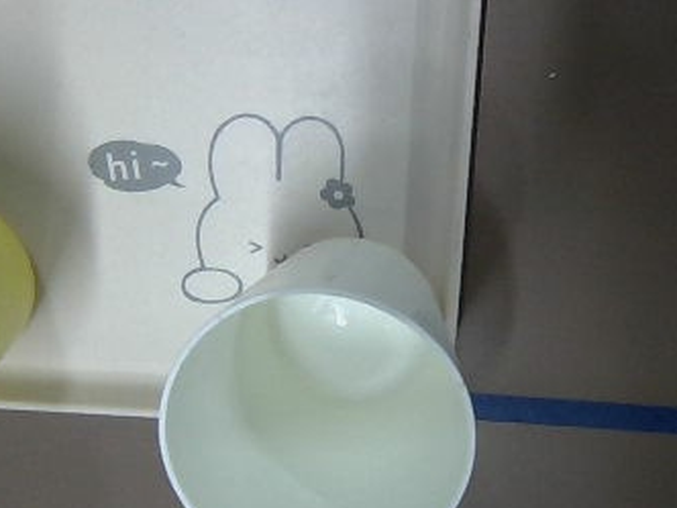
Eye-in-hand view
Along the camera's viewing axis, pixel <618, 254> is 29.8 cm out.
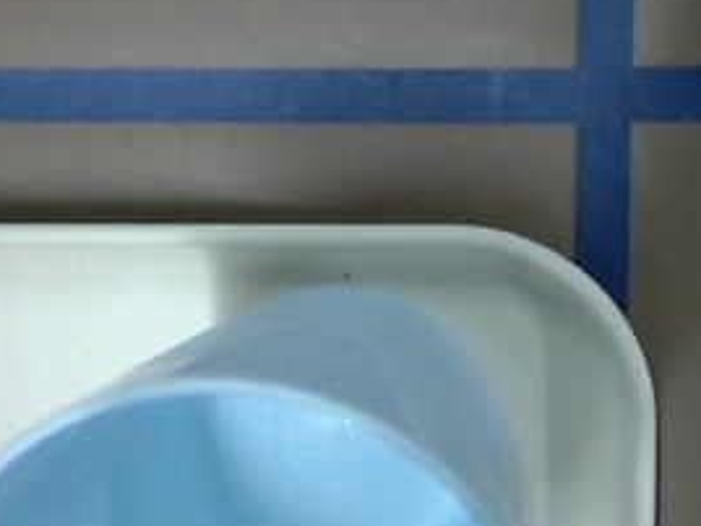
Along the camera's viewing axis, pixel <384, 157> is 22.0 cm out.
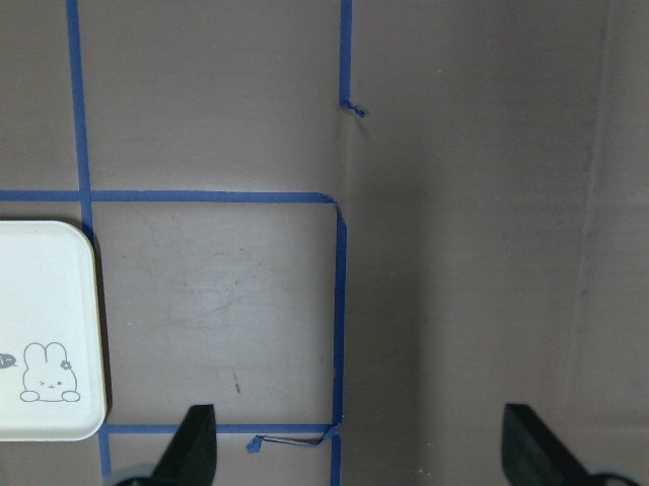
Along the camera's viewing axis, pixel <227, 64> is 42.2 cm out.
